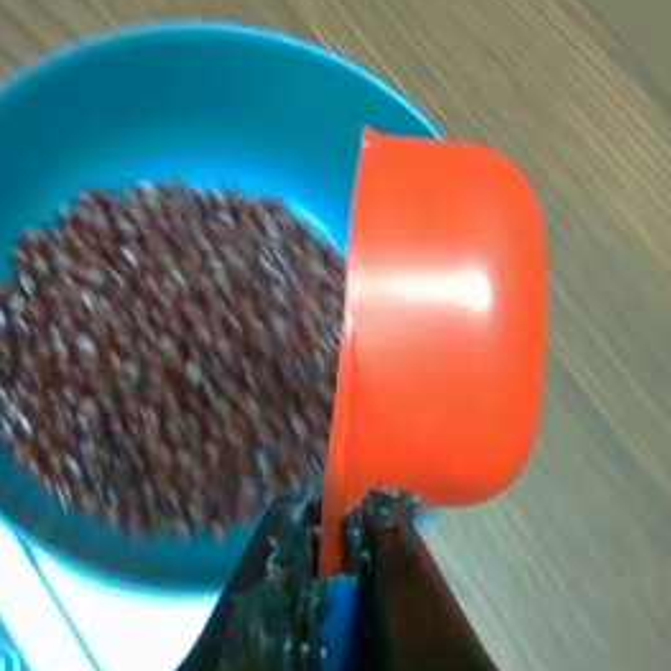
Question: For this image, determine the depth of the bowl at [202, 103]. Give it in mm. Tell me briefly.
Answer: Somewhere near 281 mm.

Question: Guess the length of the orange scoop at [442, 376]. Give it in mm. Answer in a sentence.
Answer: I'd say 56 mm.

